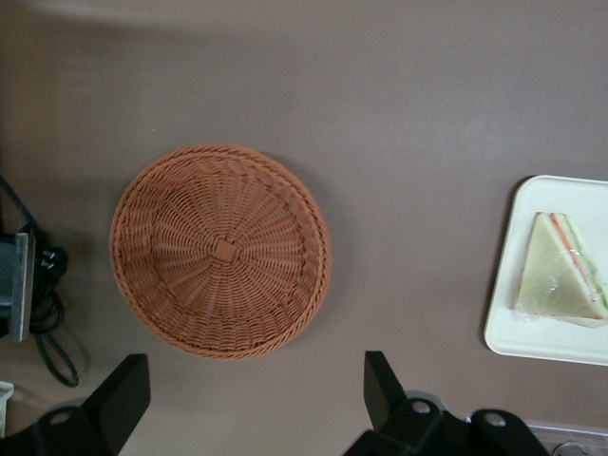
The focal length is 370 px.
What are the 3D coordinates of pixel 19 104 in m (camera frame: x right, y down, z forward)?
(-0.394, -0.177, 0.504)

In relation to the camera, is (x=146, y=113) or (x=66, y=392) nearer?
(x=146, y=113)

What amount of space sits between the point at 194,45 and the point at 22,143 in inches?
11.13

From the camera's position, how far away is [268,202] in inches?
19.72

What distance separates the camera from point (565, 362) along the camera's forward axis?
0.55m

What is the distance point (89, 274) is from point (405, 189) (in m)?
0.48

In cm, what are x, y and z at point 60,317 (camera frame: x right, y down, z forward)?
(-37.3, 12.9, 55.4)

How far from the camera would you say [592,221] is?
1.649 ft

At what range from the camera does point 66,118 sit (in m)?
0.51

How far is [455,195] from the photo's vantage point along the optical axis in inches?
19.86

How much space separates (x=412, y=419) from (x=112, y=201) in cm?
53.5

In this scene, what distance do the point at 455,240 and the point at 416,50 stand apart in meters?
0.26

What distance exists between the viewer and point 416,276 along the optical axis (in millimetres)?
532

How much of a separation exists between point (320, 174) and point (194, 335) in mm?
289

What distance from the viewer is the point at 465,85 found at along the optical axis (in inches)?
18.66

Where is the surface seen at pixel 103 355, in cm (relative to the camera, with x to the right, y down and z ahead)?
(-32.3, 19.5, 58.2)

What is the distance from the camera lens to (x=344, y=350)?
1.842 feet

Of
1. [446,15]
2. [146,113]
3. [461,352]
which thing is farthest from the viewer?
[461,352]

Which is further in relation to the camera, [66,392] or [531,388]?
[66,392]

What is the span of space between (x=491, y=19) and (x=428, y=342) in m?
0.45

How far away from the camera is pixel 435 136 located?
489 mm

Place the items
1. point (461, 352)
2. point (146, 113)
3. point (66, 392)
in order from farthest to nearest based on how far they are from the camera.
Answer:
point (66, 392)
point (461, 352)
point (146, 113)

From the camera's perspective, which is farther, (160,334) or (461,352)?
(461,352)
